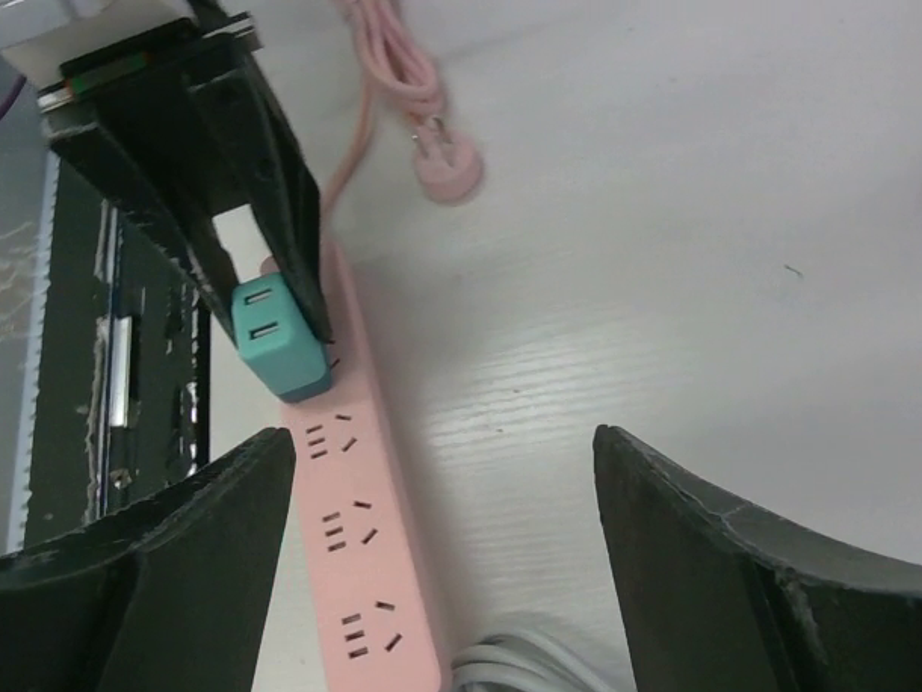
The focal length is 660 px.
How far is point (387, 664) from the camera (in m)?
0.242
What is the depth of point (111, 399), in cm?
38.6
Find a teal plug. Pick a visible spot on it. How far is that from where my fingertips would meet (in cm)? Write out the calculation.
Where the fingertips would meet: pixel (440, 438), depth: about 15.0 cm
Teal plug: pixel (283, 354), depth: about 26.7 cm
Forward = object depth - fingertip depth = 26.7 - 15.0 = 11.7 cm
Right of the fingertips: about -6.5 cm
Down from the fingertips: about -2.1 cm
Straight-line distance = sqrt(forward^2 + right^2 + down^2) = sqrt(11.7^2 + (-6.5)^2 + (-2.1)^2) = 13.5 cm
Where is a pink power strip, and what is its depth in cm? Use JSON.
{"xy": [381, 638], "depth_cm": 24.6}
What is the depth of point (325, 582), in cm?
26.1
